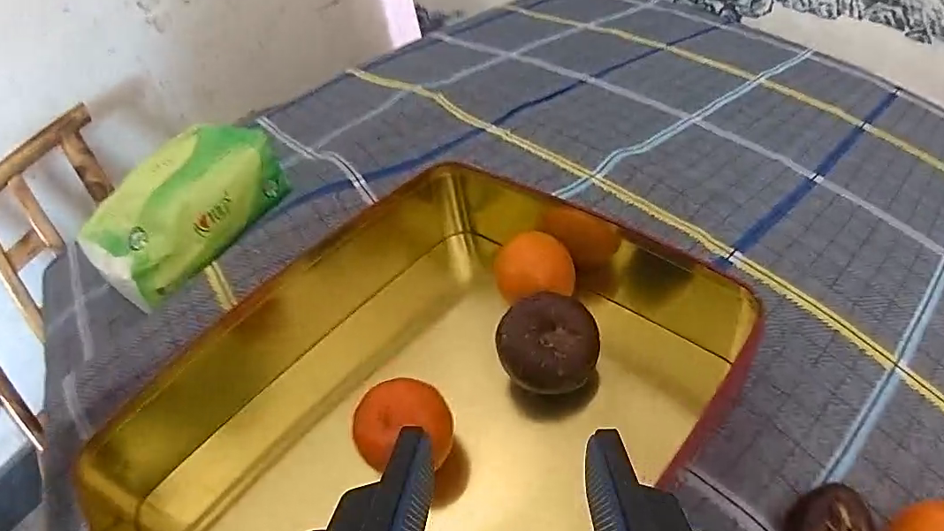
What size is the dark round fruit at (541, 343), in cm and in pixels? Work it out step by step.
True size ≈ 4.1 cm
Opposite edges: (496, 343), (599, 343)
Size in pixels = 599 − 496 = 103 px
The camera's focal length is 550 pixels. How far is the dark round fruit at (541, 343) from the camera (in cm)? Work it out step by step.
Distance from the camera = focal length × true size / size in pixels = 550 × 4.1 / 103 = 21.9 cm
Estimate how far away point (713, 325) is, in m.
0.213
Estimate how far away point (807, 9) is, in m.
0.527
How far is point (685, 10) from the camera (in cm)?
55.2
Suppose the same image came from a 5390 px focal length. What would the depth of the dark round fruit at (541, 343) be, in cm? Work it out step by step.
Distance from the camera = focal length × true size / size in pixels = 5390 × 4.1 / 103 = 214.6 cm
